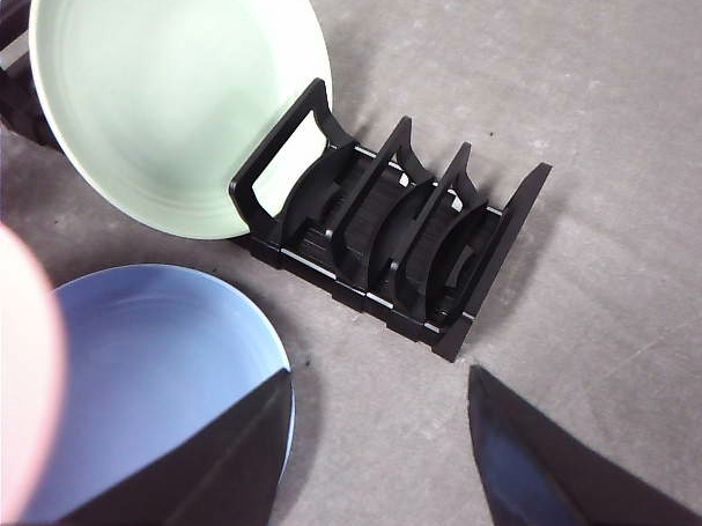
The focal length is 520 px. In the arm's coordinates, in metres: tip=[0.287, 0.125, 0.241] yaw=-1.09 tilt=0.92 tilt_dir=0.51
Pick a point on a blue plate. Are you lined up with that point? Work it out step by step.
Blue plate: pixel (140, 378)
Going straight down, the gripper lands at: (389, 500)
Offset right in the image ≈ -0.155 m
Offset up in the image ≈ 0.068 m
Image right, in the arm's axes = (cos(yaw), sin(yaw)) = (cos(-1.09), sin(-1.09)) = (0.462, -0.887)
Image up, in the arm's axes = (-sin(yaw), cos(yaw)) = (0.887, 0.462)
Move = offset right * image right + offset up * image up = -0.155 * (0.462, -0.887) + 0.068 * (0.887, 0.462) = (-0.011, 0.169) m
New position = tip + move = (0.287, 0.125) + (-0.011, 0.169) = (0.276, 0.294) m
Distance to move = sqrt((-0.011)^2 + 0.169^2) = 0.169 m
Lined up (within 0.02 m)? 0.169 >= 0.02, so no
